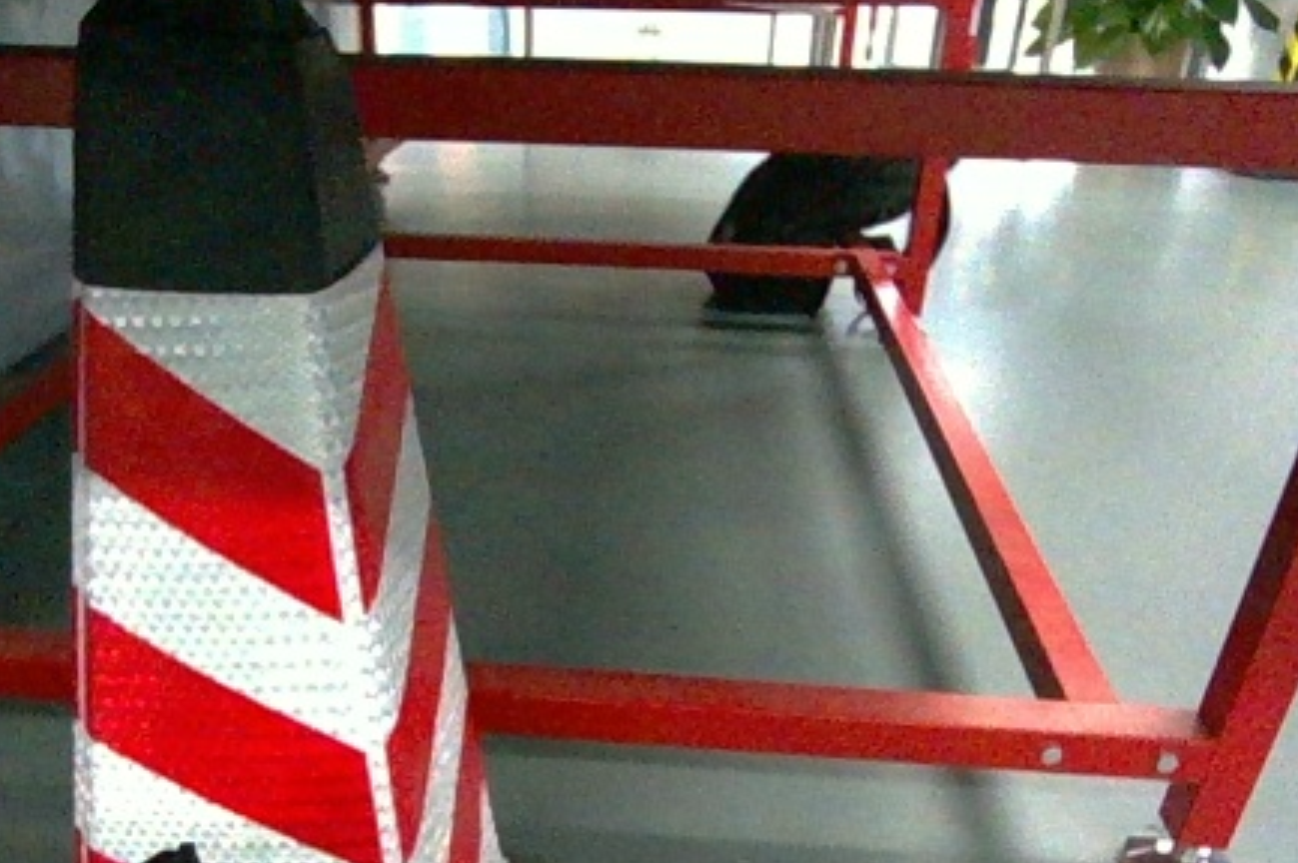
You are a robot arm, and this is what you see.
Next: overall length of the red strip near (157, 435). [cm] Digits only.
12.1
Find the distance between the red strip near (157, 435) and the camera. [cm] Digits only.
48.1
